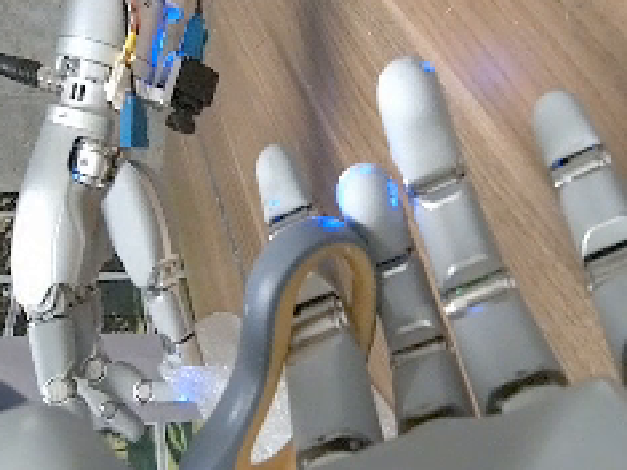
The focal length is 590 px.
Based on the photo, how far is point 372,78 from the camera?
39.8cm

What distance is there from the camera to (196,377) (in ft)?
1.15

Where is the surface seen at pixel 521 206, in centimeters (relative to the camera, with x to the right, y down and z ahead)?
(9.5, -1.1, 27.3)

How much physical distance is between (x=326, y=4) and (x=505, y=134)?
230mm

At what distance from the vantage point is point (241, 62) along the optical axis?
67.2 centimetres

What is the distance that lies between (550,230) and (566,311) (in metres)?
0.03

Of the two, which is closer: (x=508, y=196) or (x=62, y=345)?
(x=508, y=196)

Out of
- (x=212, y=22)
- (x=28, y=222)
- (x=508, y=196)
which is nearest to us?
(x=508, y=196)

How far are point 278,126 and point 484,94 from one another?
296 millimetres

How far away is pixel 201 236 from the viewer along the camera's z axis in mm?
893

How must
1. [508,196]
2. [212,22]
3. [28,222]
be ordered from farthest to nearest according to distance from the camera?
[212,22] > [28,222] > [508,196]

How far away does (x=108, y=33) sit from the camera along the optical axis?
1.095 feet

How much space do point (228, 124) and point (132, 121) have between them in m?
0.41

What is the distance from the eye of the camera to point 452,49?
1.043ft

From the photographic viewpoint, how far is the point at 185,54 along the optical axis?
367mm

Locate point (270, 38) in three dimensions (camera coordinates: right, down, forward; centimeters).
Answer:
(-4.1, -17.1, 57.8)

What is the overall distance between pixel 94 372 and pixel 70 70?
157 mm

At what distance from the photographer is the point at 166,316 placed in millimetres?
334

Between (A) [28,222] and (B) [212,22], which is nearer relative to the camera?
(A) [28,222]

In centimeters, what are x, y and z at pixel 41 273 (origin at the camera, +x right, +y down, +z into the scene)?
(-14.7, 2.0, 32.0)

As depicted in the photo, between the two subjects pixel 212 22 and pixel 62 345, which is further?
pixel 212 22

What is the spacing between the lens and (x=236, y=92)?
0.69m

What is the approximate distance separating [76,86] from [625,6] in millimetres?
267
